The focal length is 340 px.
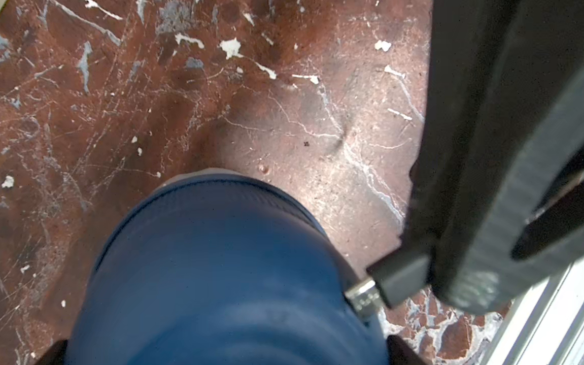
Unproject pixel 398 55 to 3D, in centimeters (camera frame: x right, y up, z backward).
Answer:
(5.4, 6.4, -19.6)

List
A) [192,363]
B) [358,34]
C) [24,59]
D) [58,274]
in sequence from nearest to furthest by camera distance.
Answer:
[192,363], [24,59], [58,274], [358,34]

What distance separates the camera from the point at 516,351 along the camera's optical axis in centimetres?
25.2

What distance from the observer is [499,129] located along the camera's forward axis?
6.9cm

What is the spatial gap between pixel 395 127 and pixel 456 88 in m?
0.13

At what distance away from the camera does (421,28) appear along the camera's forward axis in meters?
0.20

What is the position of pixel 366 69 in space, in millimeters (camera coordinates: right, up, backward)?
(37, 57, -192)

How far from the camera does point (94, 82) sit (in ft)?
0.49

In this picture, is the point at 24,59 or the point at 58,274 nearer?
the point at 24,59

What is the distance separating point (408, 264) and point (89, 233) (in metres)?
0.15

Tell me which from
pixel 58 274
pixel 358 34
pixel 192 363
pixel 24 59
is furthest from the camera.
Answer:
pixel 358 34

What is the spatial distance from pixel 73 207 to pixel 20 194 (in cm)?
2.6

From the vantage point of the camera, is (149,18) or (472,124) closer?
(472,124)

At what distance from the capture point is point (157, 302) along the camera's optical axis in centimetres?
6.9

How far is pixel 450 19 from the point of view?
78 millimetres

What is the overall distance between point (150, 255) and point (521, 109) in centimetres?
7.6

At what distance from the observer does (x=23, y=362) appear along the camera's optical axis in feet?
0.52

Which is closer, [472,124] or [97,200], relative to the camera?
[472,124]

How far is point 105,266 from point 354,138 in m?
0.15

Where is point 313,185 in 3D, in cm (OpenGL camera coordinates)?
(0.9, -0.1, -19.3)

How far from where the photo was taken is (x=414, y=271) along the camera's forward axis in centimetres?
8.1

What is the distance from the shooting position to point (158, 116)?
0.529ft

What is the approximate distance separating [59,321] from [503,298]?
18.8 centimetres
